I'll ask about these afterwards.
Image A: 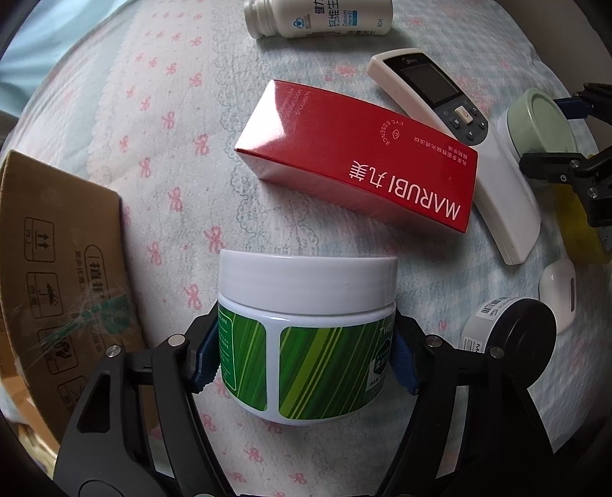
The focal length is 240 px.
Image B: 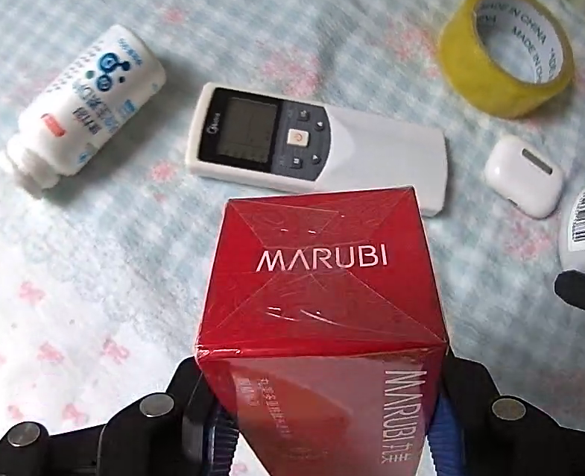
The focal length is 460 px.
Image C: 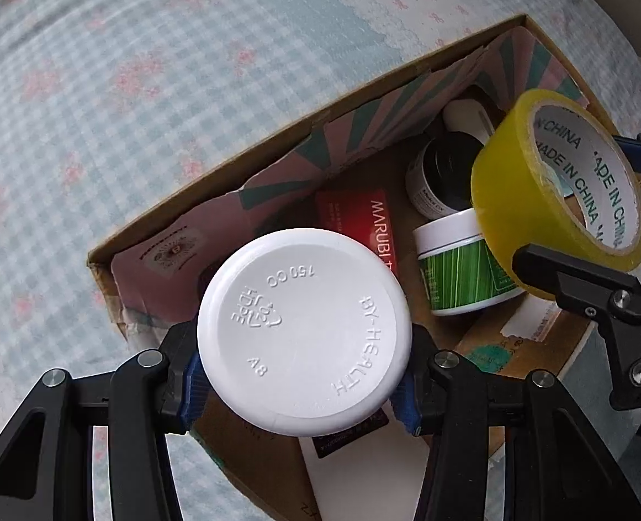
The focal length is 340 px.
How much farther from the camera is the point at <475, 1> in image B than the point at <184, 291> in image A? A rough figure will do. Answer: 14 centimetres.
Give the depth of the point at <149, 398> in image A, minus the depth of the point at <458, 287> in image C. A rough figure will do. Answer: -8 centimetres.
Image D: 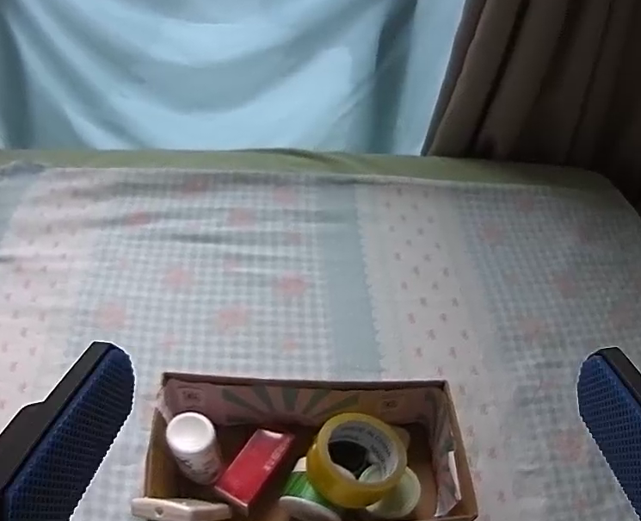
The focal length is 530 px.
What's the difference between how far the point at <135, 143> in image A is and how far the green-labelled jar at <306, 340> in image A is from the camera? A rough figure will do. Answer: 8 centimetres.
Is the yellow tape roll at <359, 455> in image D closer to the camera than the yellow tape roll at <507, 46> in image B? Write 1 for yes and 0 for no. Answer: 0
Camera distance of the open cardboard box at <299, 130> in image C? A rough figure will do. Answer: 13 centimetres.
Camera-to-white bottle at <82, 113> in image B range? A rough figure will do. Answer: 25 centimetres.
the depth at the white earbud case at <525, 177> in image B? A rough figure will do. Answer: 30 centimetres.
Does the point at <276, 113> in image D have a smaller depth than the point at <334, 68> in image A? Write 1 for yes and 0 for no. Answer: 0
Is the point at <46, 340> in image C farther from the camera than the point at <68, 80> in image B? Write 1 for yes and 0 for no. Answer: 0
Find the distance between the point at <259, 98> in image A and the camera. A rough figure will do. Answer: 15 centimetres.
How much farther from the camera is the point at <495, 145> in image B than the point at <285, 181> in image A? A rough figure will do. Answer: 18 centimetres.
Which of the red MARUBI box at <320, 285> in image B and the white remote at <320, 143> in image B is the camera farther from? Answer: The white remote.
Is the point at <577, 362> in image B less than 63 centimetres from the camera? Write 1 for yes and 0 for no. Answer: 1
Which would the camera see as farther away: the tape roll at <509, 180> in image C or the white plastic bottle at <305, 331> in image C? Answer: The tape roll.
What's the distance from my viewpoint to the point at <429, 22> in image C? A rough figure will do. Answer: 28 centimetres.
